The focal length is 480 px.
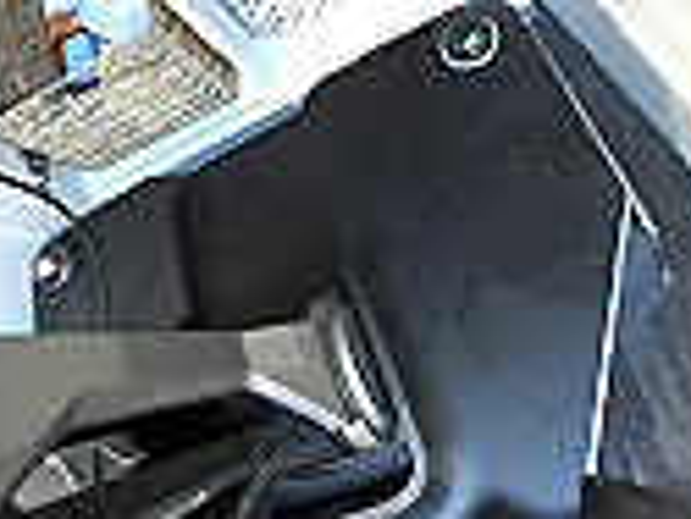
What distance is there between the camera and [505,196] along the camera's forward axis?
419mm

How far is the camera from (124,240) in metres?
0.572

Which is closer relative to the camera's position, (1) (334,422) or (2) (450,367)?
(1) (334,422)

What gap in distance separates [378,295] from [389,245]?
4.7cm

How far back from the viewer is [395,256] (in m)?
0.441

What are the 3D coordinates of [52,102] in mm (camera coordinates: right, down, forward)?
(-398, -214, 651)

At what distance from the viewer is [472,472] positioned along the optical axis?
376 millimetres

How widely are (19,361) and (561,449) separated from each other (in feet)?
1.157

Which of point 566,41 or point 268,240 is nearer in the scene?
point 268,240

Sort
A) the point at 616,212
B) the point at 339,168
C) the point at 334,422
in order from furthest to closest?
the point at 339,168, the point at 616,212, the point at 334,422

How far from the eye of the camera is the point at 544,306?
0.387 m

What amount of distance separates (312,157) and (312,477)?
1.102 ft

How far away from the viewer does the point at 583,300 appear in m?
0.377

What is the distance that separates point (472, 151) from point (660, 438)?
1.467 feet

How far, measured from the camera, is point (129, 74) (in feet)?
2.113

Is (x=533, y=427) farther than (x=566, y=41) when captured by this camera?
No

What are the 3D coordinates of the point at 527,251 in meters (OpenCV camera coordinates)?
(0.151, -0.007, 0.402)

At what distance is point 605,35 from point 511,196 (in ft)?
0.997

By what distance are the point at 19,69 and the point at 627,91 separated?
0.883 m

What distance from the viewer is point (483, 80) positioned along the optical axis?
45.1 cm

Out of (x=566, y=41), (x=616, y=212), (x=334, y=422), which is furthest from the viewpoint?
(x=566, y=41)

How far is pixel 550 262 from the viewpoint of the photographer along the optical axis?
1.291 ft

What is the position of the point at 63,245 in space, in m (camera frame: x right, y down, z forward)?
(-0.352, -0.017, 0.598)
